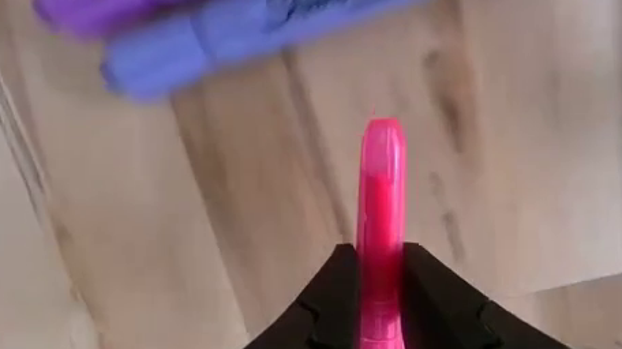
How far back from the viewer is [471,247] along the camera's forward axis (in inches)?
5.53

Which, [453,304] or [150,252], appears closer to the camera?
[453,304]

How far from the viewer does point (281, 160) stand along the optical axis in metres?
0.14

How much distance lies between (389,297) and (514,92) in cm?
7.6

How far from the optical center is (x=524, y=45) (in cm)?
12.6

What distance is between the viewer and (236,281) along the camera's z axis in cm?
14.6

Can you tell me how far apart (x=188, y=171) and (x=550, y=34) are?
0.11m

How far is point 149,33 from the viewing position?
0.12 m

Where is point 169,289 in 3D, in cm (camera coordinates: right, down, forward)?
(-4.6, 3.8, 14.8)

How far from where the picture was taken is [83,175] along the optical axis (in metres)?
0.14

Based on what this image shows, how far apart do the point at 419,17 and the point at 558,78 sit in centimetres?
4.5

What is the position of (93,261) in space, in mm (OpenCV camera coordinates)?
(-70, 28, 146)

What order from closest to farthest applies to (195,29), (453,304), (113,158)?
(453,304), (195,29), (113,158)

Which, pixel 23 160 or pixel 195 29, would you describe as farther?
pixel 23 160

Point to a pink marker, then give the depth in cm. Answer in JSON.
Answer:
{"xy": [382, 186], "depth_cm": 8.6}

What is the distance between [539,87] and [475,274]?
2.44 inches

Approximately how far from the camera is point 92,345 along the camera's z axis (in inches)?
6.03

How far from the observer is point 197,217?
142 millimetres
